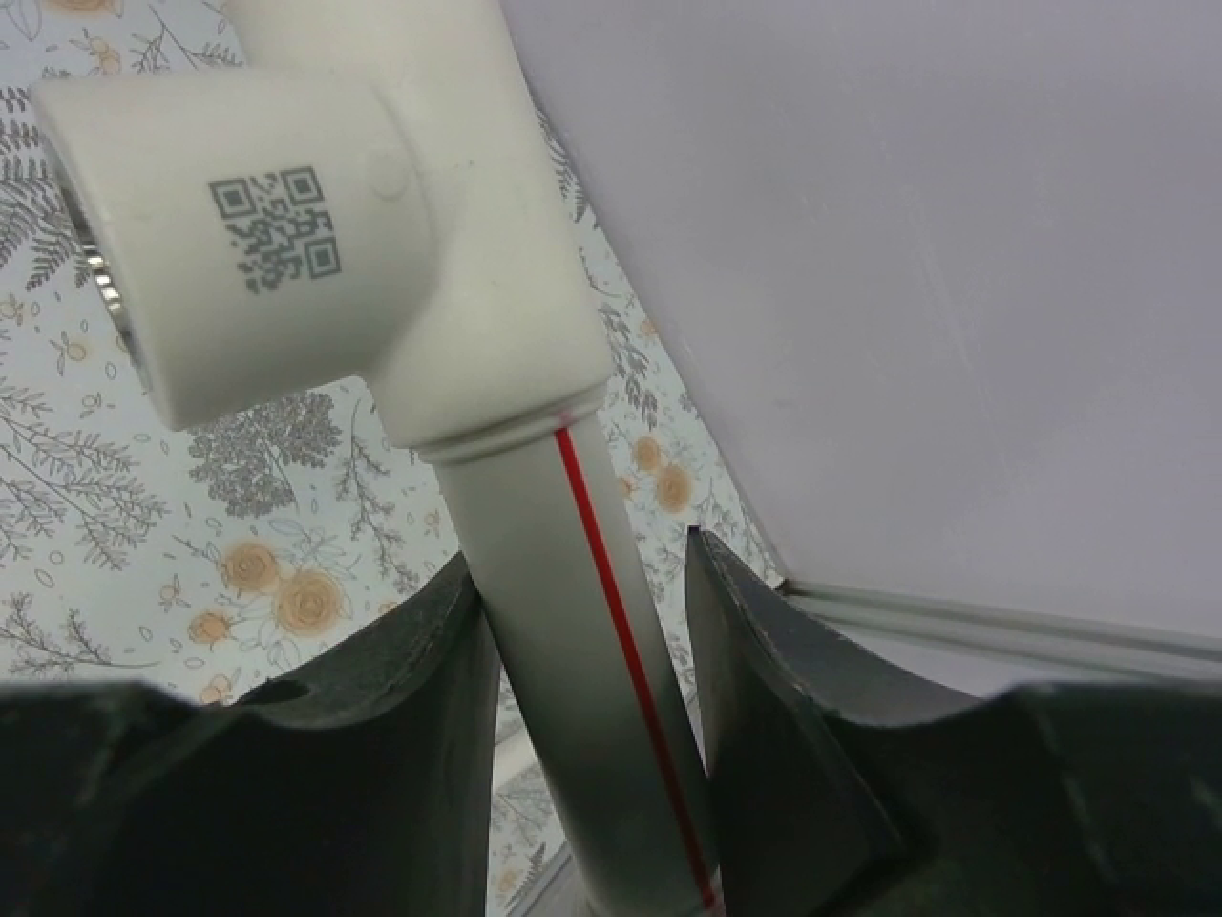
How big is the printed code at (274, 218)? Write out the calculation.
Actual span ≈ 1.0 cm
Opposite edges: (263, 177), (291, 280)
Apparent span = √((291 - 263)² + (280 - 177)²) = 107 px
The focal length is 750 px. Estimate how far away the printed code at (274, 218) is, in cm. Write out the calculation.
Depth = focal length × actual span / apparent span = 750 × 1.0 / 107 = 7.0 cm
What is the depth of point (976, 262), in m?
0.43
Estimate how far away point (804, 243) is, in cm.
49.7
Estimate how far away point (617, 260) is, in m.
0.60
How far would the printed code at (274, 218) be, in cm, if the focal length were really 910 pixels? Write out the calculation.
Depth = focal length × actual span / apparent span = 910 × 1.0 / 107 = 8.5 cm
